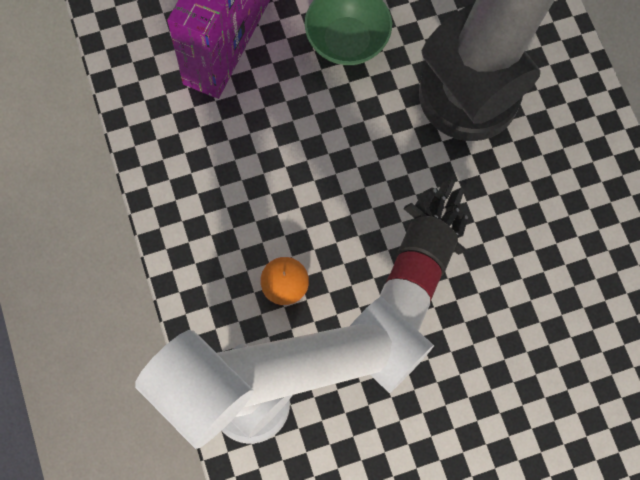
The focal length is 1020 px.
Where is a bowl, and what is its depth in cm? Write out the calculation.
Pixel: (348, 29)
Edges: (306, 32), (390, 32)
Size in pixels = 390 - 306 = 84 px
Actual size: about 11.3 cm
Distance from the camera = focal length * actual size / size in pixels = 1020 * 11.3 / 84 = 137.2 cm
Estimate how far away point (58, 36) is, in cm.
227.0
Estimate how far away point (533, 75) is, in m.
1.26
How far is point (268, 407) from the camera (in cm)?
110.0
